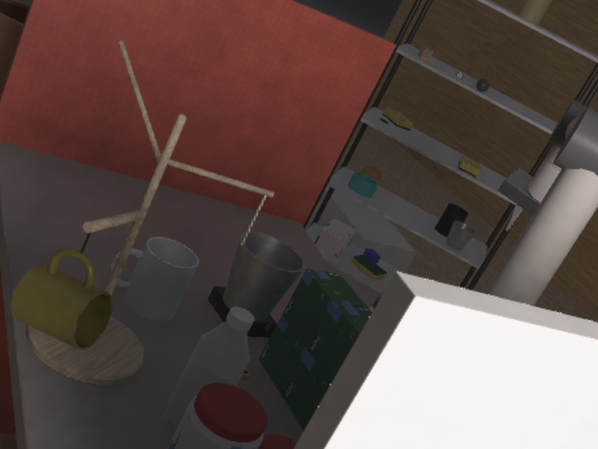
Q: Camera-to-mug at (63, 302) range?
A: 88.9 cm.
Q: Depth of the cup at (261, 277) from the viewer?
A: 100.7 cm.
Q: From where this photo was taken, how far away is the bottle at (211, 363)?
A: 93.7 cm.
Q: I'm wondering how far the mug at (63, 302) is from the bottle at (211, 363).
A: 17.8 cm.
